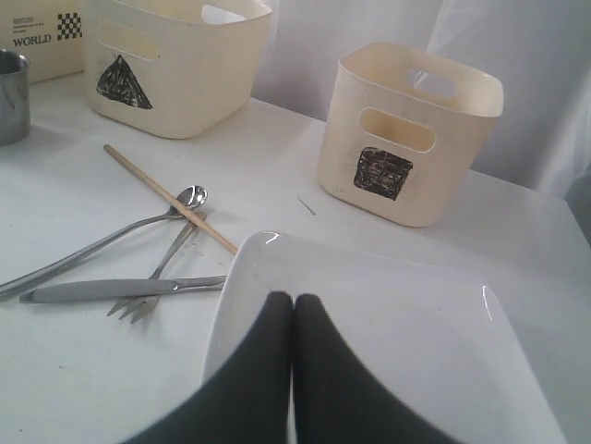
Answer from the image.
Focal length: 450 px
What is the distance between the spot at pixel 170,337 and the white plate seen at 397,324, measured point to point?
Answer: 17.7 cm
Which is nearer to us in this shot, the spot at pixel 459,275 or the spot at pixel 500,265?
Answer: The spot at pixel 459,275
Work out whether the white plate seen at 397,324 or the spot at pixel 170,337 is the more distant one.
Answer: The white plate seen at 397,324
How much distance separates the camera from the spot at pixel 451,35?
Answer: 69.6 cm
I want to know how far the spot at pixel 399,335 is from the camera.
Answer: 36.1 cm
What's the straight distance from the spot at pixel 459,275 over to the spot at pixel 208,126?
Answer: 36.7 cm
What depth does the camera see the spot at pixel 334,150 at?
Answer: 49.4 cm
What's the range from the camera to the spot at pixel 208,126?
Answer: 60.6 cm
